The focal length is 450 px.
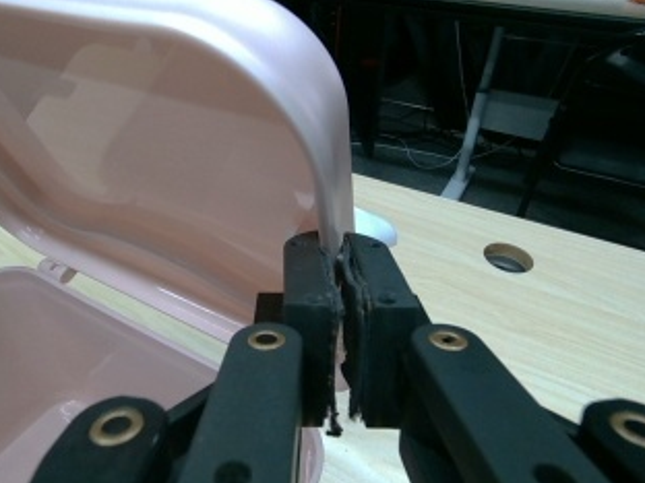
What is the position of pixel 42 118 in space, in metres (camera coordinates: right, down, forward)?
(-0.114, -0.050, 0.175)

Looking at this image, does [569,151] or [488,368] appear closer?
[488,368]

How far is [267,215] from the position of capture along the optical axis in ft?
0.516

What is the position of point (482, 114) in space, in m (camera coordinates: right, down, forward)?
(0.572, -0.458, 1.652)

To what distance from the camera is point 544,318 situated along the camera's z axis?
0.416 meters

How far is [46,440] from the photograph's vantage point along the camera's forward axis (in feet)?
0.960

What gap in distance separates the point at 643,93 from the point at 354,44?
3.591ft

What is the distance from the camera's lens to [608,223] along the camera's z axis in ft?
5.584

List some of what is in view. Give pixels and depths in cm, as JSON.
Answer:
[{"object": "lid", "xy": [168, 129], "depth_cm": 14.9}]

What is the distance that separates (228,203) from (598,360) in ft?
1.176

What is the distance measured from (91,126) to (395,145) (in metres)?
2.039

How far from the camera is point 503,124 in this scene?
1.646 metres

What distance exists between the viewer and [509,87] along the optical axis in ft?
5.620

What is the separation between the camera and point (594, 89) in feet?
3.538

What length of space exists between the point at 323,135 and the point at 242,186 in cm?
6.7

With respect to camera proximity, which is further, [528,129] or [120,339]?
[528,129]

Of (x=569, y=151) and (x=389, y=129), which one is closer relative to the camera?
(x=569, y=151)

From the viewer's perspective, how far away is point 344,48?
1899mm
